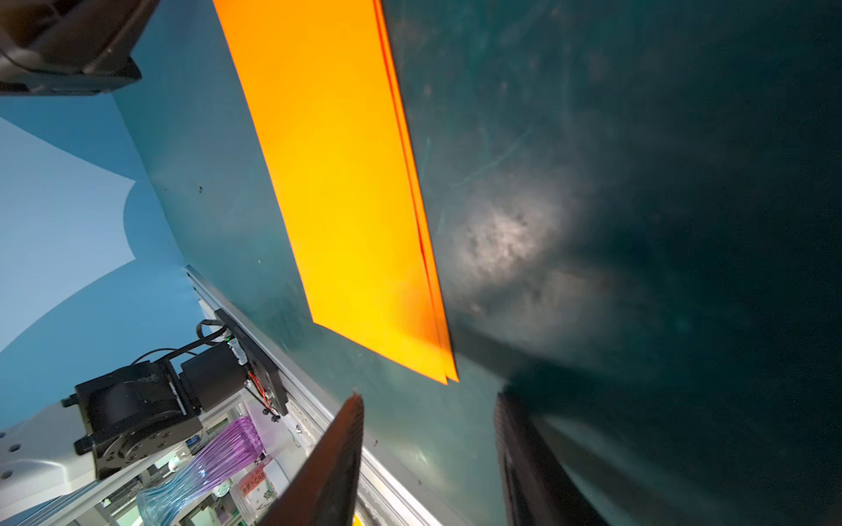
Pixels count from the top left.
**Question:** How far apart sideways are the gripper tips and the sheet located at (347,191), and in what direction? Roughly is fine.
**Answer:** left by 3 cm

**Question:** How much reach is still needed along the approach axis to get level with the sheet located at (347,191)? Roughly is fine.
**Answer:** about 5 cm

